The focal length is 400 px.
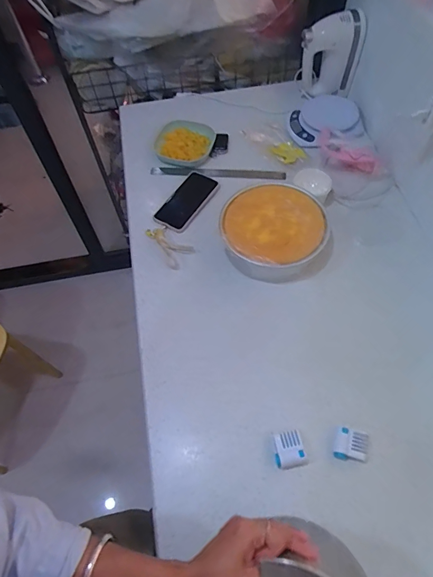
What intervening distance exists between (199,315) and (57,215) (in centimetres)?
160.5

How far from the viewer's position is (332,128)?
92.7cm

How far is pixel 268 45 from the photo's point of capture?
42.07 inches

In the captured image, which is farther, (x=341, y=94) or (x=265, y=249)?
(x=341, y=94)

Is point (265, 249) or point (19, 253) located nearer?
point (265, 249)

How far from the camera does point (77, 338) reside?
1.679m

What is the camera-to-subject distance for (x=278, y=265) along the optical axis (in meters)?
0.738

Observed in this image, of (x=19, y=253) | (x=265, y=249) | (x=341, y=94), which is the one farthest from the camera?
(x=19, y=253)

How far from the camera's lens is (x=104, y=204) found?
1.756m

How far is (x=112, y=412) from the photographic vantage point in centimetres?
158.2

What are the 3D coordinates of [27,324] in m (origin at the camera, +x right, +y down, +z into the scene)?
(-0.820, 0.157, 1.716)

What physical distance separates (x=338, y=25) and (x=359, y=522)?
96.9 cm

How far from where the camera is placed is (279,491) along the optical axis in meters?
0.613

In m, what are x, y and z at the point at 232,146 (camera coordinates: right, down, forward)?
(0.040, -0.348, 0.971)

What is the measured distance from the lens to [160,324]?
778 millimetres

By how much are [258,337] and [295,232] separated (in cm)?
21.6

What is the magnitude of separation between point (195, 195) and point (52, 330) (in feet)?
3.664

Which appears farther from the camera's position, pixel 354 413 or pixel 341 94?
pixel 341 94

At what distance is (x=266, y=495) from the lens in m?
0.611

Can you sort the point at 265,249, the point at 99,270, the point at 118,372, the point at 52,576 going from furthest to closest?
the point at 99,270 > the point at 118,372 > the point at 265,249 > the point at 52,576

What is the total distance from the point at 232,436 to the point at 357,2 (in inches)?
37.89

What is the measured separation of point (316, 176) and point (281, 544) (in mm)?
683

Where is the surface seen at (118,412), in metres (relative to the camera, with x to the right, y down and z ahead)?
(-0.393, 0.498, 1.584)
